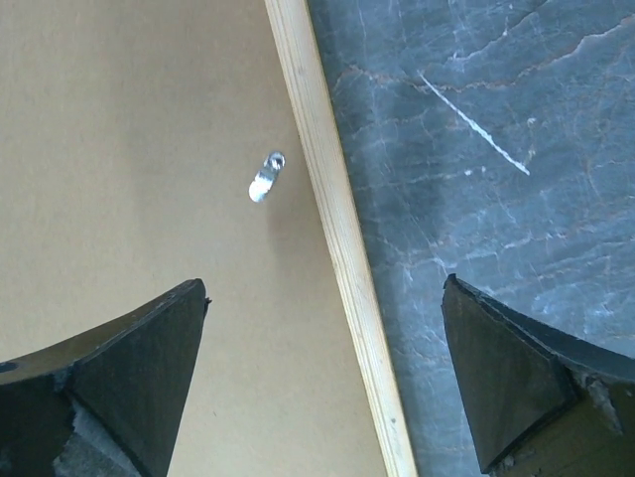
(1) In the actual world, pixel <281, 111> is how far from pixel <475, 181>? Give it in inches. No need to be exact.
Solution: 4
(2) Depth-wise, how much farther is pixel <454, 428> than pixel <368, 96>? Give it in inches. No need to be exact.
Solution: 2
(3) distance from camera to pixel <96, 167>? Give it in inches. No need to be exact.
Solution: 8
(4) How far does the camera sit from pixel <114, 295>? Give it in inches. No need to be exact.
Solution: 9
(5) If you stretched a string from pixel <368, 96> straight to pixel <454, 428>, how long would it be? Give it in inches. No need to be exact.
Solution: 7
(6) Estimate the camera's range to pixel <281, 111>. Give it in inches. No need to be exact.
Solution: 8
